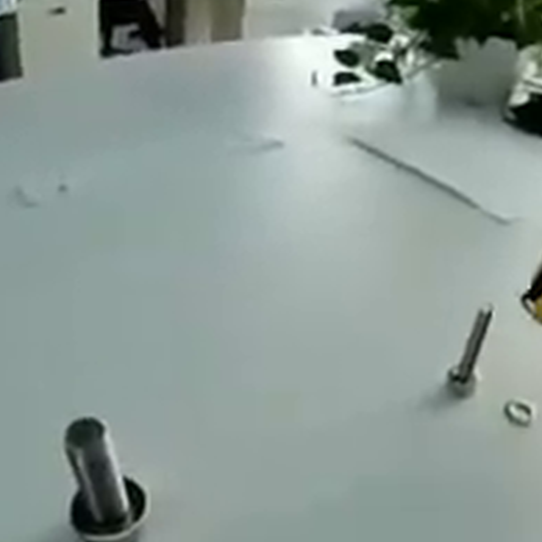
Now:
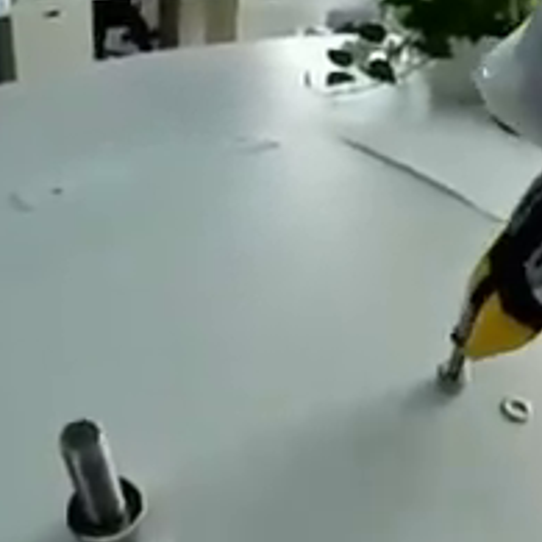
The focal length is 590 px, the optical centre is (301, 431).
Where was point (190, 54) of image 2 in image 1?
[196, 52]
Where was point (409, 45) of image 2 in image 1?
[416, 46]
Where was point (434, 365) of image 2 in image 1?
[444, 368]
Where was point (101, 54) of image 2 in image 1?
[107, 51]
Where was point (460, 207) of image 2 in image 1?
[466, 208]
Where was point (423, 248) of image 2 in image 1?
[429, 249]
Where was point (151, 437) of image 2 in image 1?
[158, 437]
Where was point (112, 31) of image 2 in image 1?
[119, 29]
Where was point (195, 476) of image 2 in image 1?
[200, 476]
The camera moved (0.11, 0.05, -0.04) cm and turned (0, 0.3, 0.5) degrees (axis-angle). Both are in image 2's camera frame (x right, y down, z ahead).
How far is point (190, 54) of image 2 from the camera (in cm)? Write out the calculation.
Same point in image 1: (196, 52)
Lens distortion: too large to triangulate
Depth ≈ 96.5 cm
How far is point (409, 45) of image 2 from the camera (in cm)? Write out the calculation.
Same point in image 1: (416, 46)
Lens distortion: too large to triangulate
Depth ≈ 73.9 cm
